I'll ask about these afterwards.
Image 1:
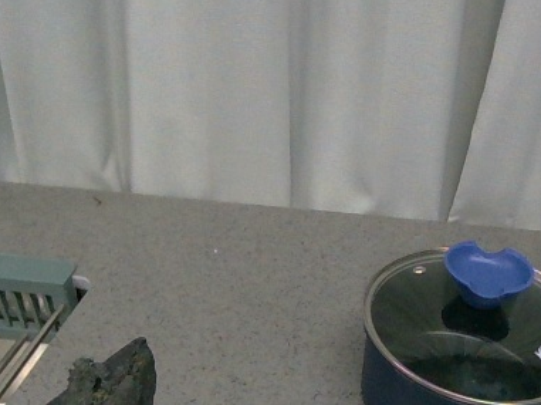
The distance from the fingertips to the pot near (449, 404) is twenty-seven centimetres.
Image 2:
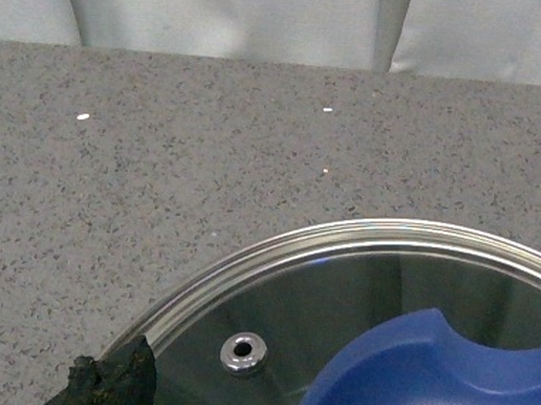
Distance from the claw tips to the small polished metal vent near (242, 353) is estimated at seven centimetres.
